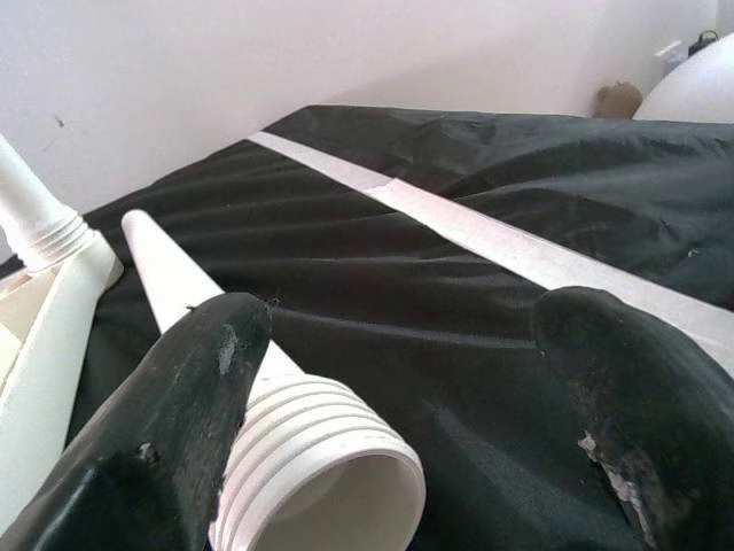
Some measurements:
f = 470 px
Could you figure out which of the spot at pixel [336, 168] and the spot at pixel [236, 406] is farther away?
The spot at pixel [336, 168].
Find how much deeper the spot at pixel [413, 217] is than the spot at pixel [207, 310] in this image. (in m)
0.195 m.
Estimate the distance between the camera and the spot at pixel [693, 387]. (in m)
0.064 m.
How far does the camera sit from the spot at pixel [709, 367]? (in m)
0.066 m.
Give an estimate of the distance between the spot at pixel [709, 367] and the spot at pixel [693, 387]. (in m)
0.005 m.
